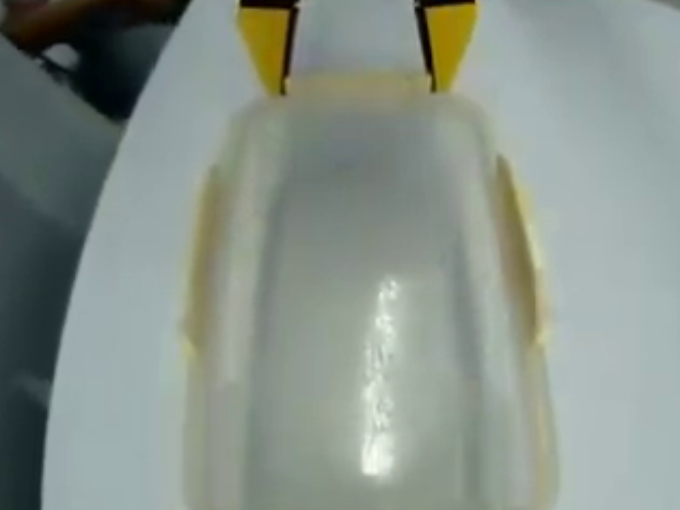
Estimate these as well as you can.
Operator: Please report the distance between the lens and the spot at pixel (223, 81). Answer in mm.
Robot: I'd estimate 343 millimetres.
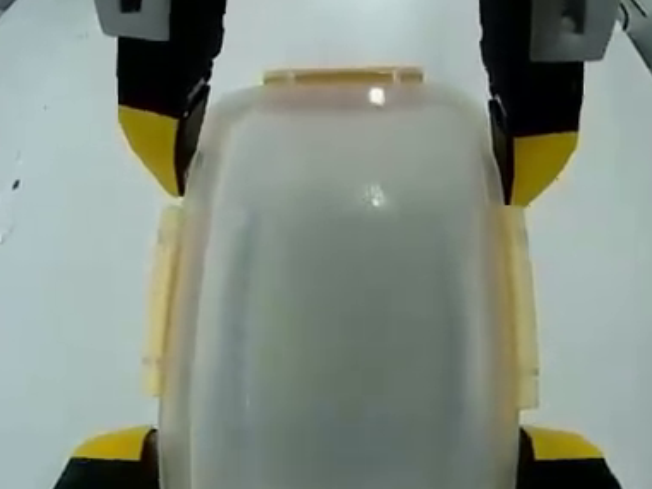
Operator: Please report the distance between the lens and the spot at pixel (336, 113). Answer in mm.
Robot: I'd estimate 168 millimetres.
